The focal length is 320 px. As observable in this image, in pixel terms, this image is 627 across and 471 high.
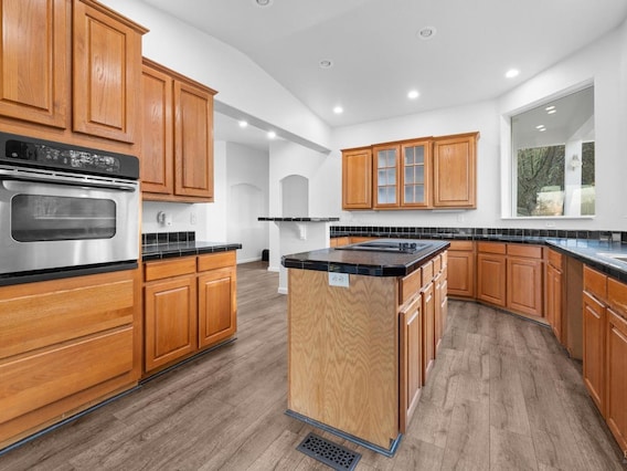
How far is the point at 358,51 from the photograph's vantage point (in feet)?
11.9

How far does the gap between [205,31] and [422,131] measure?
12.2 feet

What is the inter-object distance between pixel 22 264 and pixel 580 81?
204 inches

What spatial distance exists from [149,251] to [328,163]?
4.57 metres

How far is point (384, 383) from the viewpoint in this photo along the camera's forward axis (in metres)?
1.59

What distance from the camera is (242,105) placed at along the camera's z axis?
3.72 meters

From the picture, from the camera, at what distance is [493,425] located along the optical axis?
181 centimetres

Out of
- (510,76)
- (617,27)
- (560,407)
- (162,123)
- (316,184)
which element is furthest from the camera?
(316,184)

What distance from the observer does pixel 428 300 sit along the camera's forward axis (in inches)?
85.4

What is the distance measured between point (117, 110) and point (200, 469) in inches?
84.2

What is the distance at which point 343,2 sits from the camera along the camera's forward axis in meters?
2.83

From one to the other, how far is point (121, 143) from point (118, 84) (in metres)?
0.38

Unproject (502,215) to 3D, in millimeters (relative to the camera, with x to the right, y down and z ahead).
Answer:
(2789, -301, 4691)

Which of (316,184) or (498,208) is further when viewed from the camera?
(316,184)

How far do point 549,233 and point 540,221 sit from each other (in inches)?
7.9

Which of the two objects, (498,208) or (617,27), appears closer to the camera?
(617,27)

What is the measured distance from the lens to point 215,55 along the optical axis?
333 cm

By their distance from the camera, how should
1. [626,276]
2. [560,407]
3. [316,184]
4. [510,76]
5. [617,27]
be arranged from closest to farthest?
[626,276]
[560,407]
[617,27]
[510,76]
[316,184]

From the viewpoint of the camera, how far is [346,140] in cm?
620

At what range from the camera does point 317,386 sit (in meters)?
1.78

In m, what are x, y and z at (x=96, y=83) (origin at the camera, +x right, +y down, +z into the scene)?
(-1.35, -0.94, 1.93)

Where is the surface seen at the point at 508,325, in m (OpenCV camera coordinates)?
(2.17, 1.00, 3.55)
